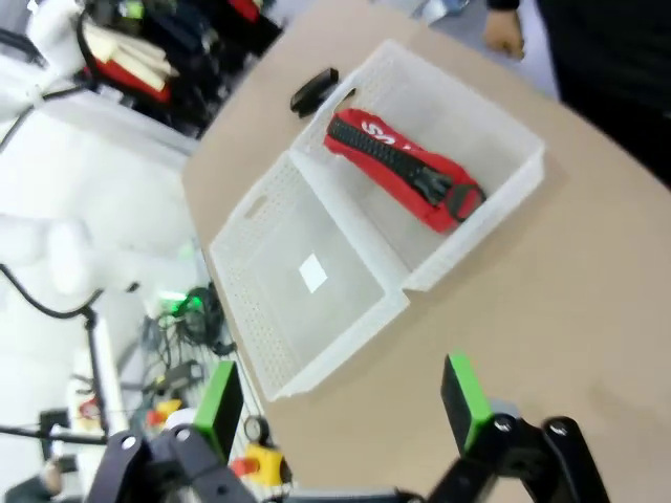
Which is nearer to us in this shot, pixel (547, 56) or pixel (537, 418)?
Answer: Pixel (537, 418).
Farther one, pixel (251, 301) or pixel (594, 214)?
Answer: Pixel (251, 301).
Is distance camera to pixel (153, 89) smaller than 2 feet? (Y/N)
Answer: N.
Let me know the depth of pixel (50, 342). Say it as you would aloud.
Answer: Seven feet.
